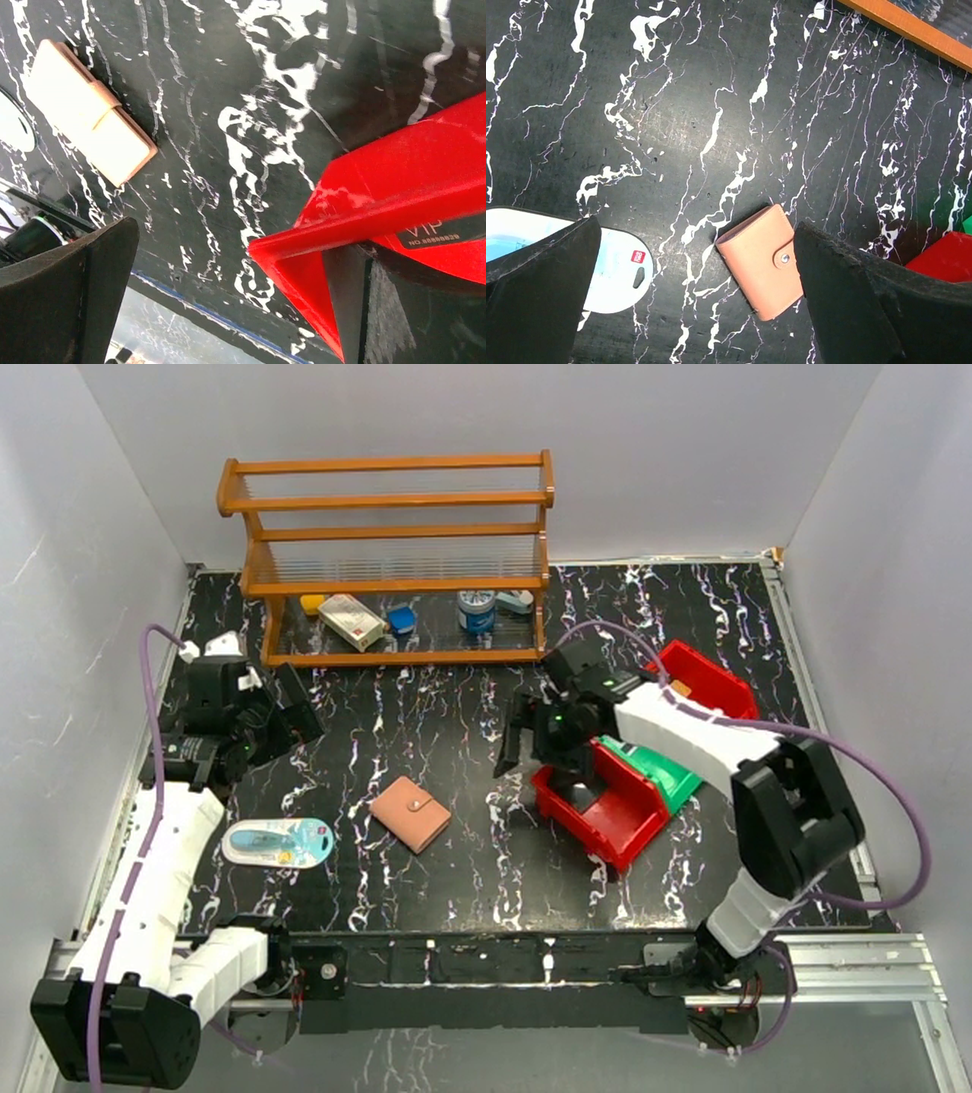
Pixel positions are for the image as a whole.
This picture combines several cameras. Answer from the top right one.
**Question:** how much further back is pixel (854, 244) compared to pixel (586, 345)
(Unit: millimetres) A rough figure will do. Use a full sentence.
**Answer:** The offset in depth of pixel (854, 244) relative to pixel (586, 345) is 105 millimeters.

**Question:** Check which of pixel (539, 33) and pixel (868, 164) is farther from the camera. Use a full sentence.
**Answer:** In terms of distance to the camera, between pixel (539, 33) and pixel (868, 164) the larger belongs to pixel (868, 164).

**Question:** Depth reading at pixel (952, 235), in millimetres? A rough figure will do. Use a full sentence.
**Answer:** The camera is separated from pixel (952, 235) by 456 millimeters.

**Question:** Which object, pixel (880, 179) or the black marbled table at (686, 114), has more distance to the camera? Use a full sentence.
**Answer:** Between pixel (880, 179) and the black marbled table at (686, 114), the greater distance from the camera belongs to pixel (880, 179).

